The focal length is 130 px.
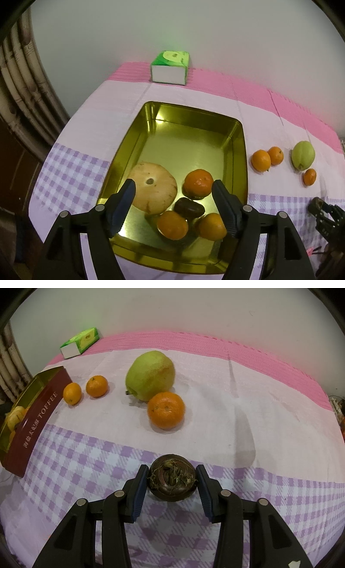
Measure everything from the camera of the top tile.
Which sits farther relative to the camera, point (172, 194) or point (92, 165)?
point (92, 165)

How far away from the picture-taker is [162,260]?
4.83 inches

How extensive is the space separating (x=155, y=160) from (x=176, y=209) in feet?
0.291

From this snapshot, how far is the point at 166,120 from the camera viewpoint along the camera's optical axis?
25.7 cm

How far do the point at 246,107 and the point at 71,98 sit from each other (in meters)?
0.942

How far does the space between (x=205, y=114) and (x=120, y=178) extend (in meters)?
0.172

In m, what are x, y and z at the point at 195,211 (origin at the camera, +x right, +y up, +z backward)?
(0.027, -0.085, -0.141)

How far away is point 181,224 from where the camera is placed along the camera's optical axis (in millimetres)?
132

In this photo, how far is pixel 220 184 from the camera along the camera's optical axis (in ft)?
0.311

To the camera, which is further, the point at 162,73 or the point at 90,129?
the point at 162,73

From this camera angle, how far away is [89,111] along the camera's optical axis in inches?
10.99

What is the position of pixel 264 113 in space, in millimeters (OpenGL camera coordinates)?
(256, 78, -305)

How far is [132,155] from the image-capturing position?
21.5 cm

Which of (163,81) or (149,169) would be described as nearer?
(149,169)

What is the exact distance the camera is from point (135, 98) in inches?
12.06

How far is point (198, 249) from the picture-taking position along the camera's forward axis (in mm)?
134

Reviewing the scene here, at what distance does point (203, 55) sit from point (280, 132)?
332 mm

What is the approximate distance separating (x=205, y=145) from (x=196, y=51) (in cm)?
32.8

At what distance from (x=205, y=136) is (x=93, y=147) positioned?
213 mm

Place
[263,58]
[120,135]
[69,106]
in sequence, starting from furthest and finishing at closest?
[69,106]
[263,58]
[120,135]

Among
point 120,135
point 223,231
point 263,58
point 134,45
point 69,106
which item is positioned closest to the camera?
point 223,231

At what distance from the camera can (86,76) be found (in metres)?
0.510

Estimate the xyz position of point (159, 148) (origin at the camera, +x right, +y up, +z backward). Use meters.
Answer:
(-0.022, -0.016, -0.226)
